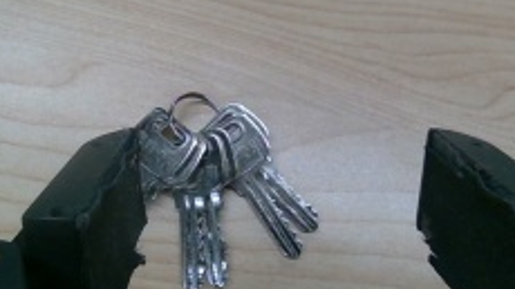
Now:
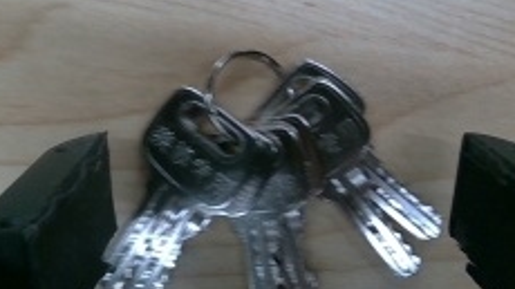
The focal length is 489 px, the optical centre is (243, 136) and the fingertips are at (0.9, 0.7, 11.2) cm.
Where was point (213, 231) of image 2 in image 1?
[161, 207]
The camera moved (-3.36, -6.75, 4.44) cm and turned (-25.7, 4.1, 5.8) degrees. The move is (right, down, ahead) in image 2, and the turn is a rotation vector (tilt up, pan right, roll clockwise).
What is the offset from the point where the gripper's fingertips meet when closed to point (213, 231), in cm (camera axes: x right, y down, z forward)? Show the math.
Match in image 1: (161, 207)
Lens distortion: small
Without the rotation = (161, 207) rotated by (25.7, -4.1, -5.8) degrees = (117, -7)
Disparity in y = -7 - 231 = -238 px
Pixels from centre = -7 - 136 = -143 px
Depth = (focal length * move down - pixels from centre * move ahead) / disparity = (489 * (-6.75) - (-143) * 4.44) / (-238) = (-3300.75 - (-634.92)) / (-238) = -2665.83 / (-238) = 11.2 cm
Right of the camera = (x - centre x) * depth / focal length = (213 - 243) * 11.2 / 489 = -0.7 cm
Down from the camera = (y - centre y) * depth / focal length = (231 - 136) * 11.2 / 489 = 2.2 cm
Offset = (right, down, depth) - fingertips = (-0.7, 2.2, 11.2) - (0.9, 0.7, 11.2) = (-1.6, 1.5, 0.0) cm
Between the fingers? maybe
